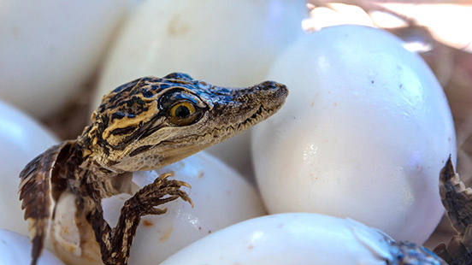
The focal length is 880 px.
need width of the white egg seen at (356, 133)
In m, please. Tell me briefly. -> In reality, the white egg seen at (356, 133) is 0.048m wide.
